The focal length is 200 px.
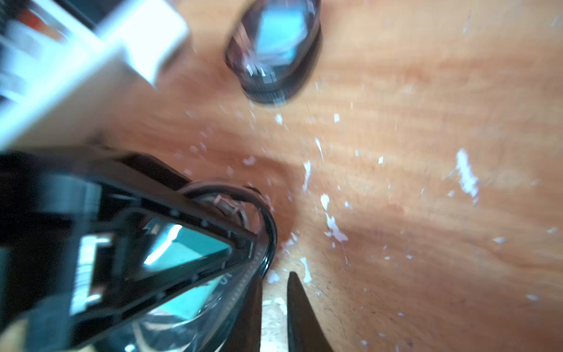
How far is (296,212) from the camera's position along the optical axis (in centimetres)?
15.3

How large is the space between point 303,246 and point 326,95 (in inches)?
4.85

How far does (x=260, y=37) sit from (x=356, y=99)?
103mm

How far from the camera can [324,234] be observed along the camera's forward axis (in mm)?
142

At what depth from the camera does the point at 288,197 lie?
158mm

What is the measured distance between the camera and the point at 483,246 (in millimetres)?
116

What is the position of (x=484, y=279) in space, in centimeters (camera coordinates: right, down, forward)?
(11.9, 5.7, 11.2)

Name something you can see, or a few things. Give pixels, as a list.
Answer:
- teal cube (188, 249)

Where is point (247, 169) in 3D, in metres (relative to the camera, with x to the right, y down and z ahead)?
(-0.025, -0.002, 0.177)

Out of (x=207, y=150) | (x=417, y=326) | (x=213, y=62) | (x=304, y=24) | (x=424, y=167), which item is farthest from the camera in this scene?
(x=213, y=62)

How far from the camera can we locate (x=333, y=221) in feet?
0.47

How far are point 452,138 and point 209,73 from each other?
0.24 m

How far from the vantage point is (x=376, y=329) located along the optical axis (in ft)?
0.39

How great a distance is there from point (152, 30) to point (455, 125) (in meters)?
0.19

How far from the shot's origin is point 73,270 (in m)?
0.07

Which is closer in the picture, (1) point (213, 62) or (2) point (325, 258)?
(2) point (325, 258)

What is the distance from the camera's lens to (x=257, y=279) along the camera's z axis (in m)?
0.08

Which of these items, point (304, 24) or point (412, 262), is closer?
point (412, 262)
